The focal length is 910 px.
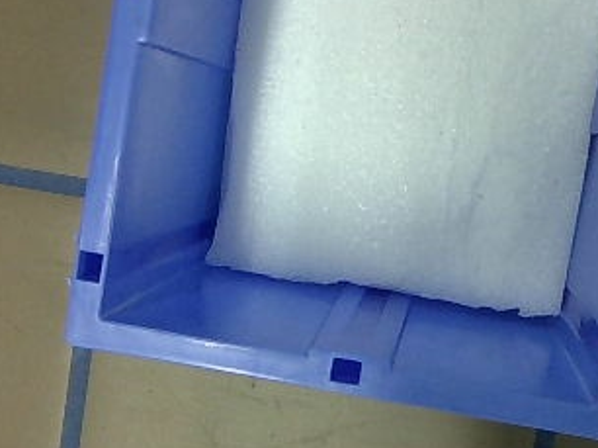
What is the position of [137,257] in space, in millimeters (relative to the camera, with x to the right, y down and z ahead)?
(-60, 13, 357)

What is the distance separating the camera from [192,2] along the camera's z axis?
0.361m

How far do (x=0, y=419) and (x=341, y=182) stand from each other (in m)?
0.220

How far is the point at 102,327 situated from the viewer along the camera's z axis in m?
0.332

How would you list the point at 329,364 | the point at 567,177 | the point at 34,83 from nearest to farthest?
1. the point at 329,364
2. the point at 567,177
3. the point at 34,83

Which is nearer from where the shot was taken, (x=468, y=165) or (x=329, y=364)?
(x=329, y=364)

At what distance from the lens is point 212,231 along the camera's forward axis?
1.433 ft

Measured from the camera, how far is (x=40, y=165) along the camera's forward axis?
476 mm

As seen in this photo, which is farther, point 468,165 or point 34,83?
point 34,83

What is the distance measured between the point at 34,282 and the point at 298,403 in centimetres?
14.7

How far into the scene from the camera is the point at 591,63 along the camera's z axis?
397 mm

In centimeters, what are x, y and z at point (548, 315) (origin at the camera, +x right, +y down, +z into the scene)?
(11.6, 4.3, 41.3)

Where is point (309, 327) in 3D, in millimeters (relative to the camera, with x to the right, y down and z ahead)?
(5, 41, 364)

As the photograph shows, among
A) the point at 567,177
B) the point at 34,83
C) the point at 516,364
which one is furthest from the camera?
the point at 34,83

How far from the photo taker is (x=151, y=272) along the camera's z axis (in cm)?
37.2

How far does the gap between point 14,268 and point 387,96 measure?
0.211m

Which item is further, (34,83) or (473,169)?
(34,83)

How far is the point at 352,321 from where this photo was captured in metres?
0.375

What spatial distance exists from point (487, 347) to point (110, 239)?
154 millimetres

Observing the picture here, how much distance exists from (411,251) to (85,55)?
190mm

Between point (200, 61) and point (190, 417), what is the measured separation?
0.191m

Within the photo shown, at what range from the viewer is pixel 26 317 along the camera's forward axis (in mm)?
485

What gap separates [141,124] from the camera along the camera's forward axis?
0.338 meters
